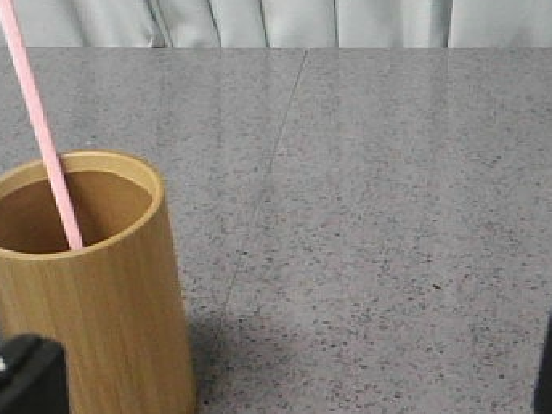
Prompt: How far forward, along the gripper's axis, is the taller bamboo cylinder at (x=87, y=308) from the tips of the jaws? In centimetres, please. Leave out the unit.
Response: 17.8

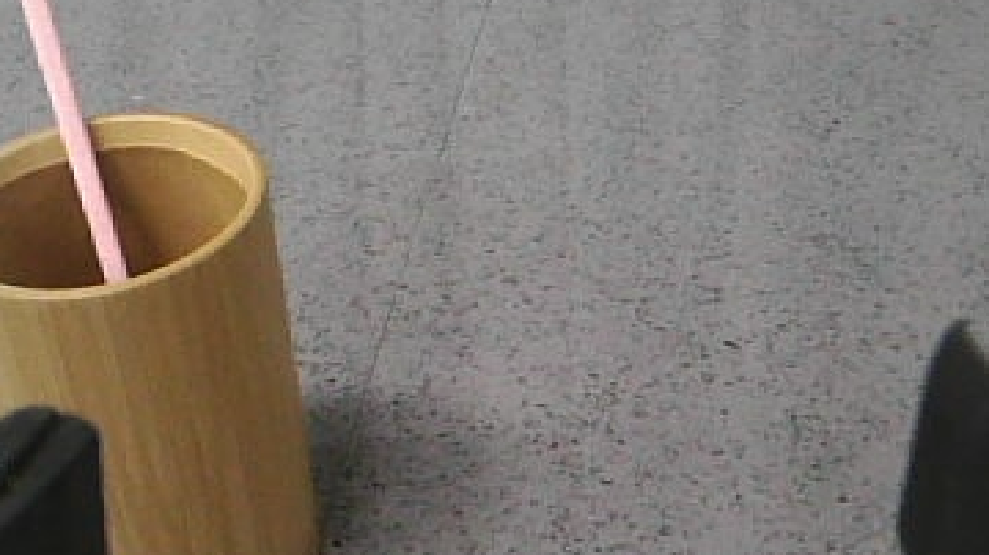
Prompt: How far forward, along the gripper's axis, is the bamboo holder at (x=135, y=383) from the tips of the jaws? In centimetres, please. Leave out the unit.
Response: 17.8

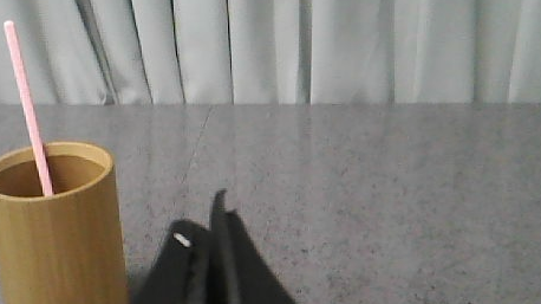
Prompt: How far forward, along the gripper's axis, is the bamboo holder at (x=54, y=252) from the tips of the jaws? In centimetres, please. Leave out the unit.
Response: 18.9

